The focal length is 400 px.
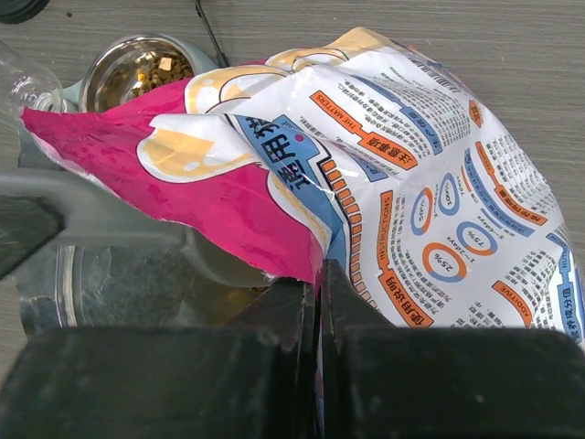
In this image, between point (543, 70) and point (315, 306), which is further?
point (543, 70)

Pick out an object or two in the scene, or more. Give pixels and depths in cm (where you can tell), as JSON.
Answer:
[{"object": "open bag", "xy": [433, 183]}, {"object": "feeder bowl", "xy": [107, 69], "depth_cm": 44.5}]

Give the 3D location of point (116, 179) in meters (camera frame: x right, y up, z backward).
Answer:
(-0.056, 0.013, -0.132)

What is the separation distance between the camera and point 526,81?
39.5cm

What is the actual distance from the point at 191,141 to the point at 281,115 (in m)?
0.04

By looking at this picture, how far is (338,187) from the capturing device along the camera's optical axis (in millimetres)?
145

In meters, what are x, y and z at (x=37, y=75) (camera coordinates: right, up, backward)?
(-0.298, 0.170, -0.491)

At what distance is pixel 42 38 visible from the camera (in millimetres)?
529

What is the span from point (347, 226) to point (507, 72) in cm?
36.8

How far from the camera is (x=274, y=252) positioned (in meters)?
0.11

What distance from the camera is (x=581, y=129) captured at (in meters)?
0.38

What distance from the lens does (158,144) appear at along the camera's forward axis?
14.1 centimetres

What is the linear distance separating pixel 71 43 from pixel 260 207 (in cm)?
52.4

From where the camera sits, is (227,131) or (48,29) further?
(48,29)

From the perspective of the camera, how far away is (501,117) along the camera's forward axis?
0.40 meters

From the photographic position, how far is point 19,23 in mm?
539

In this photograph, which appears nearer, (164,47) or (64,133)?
(64,133)

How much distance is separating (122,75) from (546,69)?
0.46 metres
